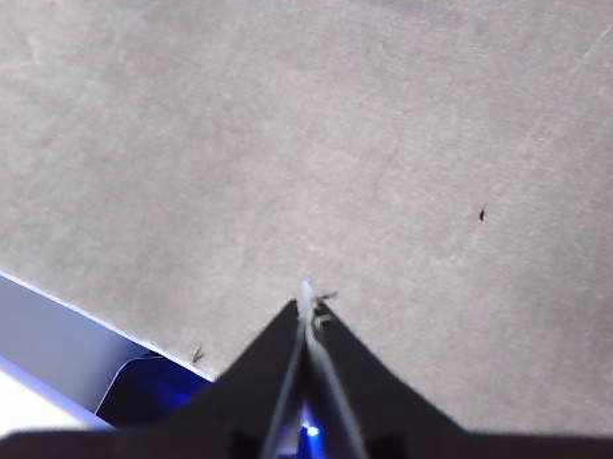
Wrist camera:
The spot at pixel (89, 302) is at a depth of 33.8 centimetres.
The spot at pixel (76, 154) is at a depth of 36.2 centimetres.
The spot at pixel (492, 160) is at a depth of 30.7 centimetres.
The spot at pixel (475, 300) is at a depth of 29.4 centimetres.
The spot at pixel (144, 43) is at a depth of 37.0 centimetres.
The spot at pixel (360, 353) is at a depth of 10.5 centimetres.
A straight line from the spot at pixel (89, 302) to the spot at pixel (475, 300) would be 20.7 centimetres long.
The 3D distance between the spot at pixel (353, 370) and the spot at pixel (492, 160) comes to 23.4 centimetres.
